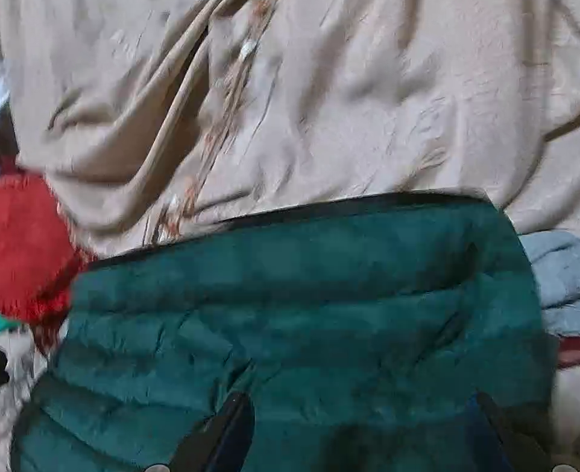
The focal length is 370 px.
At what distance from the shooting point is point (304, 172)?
49.2cm

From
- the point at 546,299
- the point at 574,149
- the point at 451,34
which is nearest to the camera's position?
the point at 546,299

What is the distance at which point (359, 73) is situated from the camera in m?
0.451

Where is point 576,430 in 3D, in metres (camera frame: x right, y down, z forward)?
(0.194, 0.127, 0.172)

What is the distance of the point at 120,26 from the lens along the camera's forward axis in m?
0.714

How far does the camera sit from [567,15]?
0.316 m

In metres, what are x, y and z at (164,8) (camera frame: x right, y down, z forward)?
(-0.261, -0.455, 0.606)

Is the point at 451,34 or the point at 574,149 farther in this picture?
the point at 451,34

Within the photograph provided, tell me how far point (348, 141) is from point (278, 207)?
12.5 centimetres

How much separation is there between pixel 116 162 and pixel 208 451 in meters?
0.640

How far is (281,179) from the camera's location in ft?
1.636

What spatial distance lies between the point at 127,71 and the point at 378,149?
1.632ft

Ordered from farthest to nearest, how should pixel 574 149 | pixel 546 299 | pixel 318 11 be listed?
pixel 318 11 → pixel 574 149 → pixel 546 299

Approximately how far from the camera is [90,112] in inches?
26.16

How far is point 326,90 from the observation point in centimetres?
48.4

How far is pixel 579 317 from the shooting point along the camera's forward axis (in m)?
0.257

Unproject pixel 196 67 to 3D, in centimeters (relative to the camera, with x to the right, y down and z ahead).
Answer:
(-15.1, -26.4, 52.8)

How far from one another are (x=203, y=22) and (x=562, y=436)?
662 millimetres

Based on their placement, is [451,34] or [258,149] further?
[258,149]

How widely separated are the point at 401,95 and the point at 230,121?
0.248 metres

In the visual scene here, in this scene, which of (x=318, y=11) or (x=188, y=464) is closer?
(x=188, y=464)

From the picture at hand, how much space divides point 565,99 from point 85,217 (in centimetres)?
77.5

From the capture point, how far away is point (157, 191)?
24.10 inches
